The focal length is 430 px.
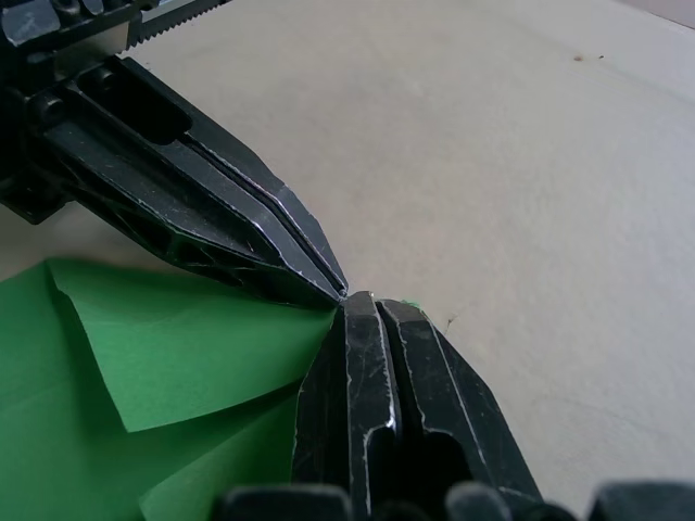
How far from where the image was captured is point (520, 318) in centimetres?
10.8

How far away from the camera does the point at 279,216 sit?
9.8 centimetres

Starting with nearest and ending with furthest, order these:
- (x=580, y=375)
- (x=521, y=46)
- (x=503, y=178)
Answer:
(x=580, y=375) → (x=503, y=178) → (x=521, y=46)

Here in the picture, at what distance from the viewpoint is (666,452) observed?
9.0cm

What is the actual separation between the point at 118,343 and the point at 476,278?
0.294ft

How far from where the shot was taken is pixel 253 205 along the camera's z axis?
0.093 m

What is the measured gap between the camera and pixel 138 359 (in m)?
0.092

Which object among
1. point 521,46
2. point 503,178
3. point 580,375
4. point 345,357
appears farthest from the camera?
point 521,46

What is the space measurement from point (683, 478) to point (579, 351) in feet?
0.102

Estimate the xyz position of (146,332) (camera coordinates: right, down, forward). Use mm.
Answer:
(-46, 17, 96)

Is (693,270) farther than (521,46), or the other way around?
(521,46)

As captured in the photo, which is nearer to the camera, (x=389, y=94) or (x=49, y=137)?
(x=49, y=137)

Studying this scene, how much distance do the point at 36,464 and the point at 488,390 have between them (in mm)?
89

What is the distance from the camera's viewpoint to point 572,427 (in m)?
0.094

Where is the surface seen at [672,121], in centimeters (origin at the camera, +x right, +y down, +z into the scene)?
(11.7, -4.9, 15.0)

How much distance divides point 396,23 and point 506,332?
0.143m

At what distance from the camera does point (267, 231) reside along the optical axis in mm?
93

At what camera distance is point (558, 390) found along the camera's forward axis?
0.098 meters

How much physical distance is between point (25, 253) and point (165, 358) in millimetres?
58

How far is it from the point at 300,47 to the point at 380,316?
0.430 ft

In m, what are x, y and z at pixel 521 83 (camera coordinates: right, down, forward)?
(0.067, -0.067, 0.162)

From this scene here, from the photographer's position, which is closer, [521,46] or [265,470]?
[265,470]

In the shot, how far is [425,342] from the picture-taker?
74mm
